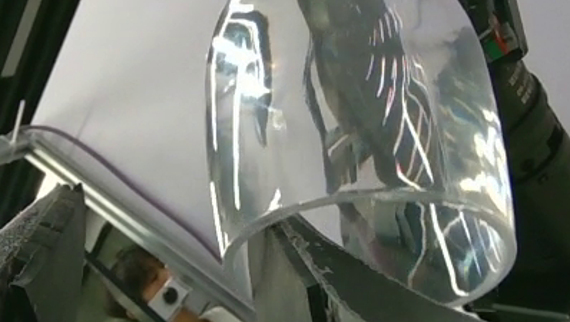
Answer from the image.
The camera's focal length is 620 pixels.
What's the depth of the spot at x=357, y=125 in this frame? 12.8 cm
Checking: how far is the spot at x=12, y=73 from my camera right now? 247.3 cm
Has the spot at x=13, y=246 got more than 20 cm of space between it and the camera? no
